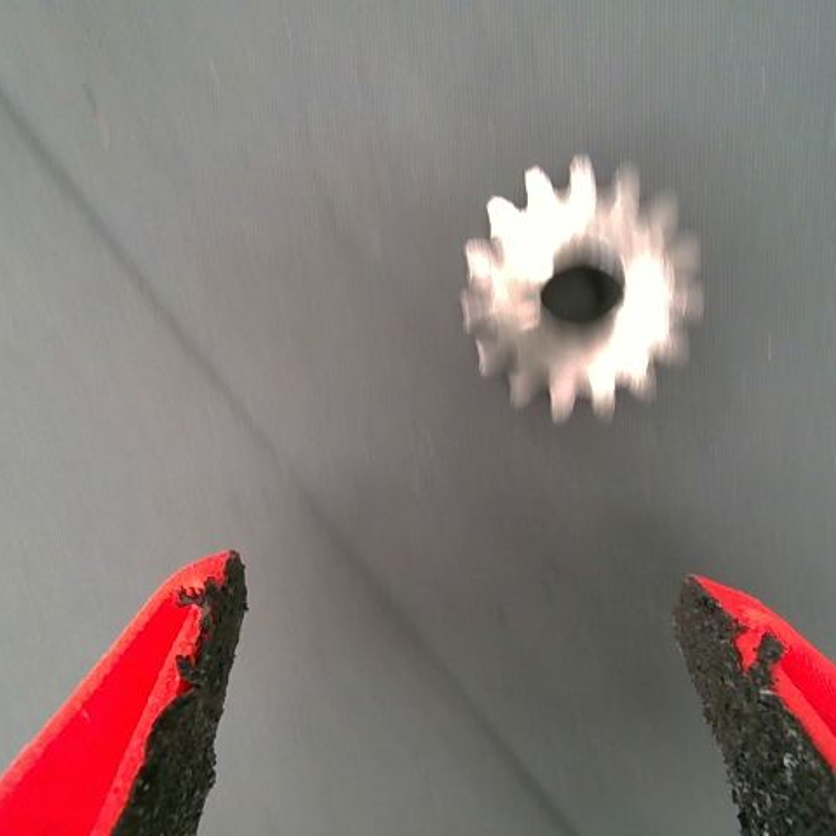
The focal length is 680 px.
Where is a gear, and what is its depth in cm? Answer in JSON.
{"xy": [584, 291], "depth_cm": 13.6}
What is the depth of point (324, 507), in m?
0.15
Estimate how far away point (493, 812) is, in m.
0.16
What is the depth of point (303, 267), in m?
0.14
